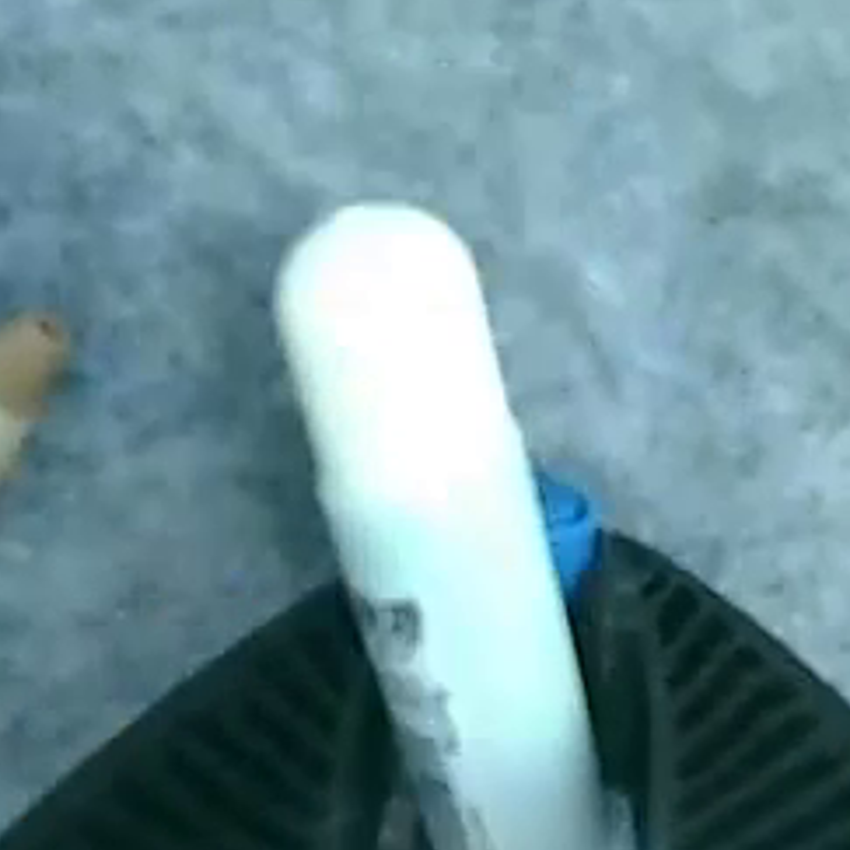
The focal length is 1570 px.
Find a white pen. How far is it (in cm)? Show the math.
Pixel: (425, 505)
Edges: (386, 702), (570, 647)
Size in the image = √((570 - 386)² + (702 - 647)²) = 192 px
Real size ≈ 1.3 cm
Depth = focal length · real size / size in the image = 1570 · 1.3 / 192 = 10.6 cm
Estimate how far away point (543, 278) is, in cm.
11.3
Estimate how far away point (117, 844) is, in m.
0.092
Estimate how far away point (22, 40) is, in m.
0.107
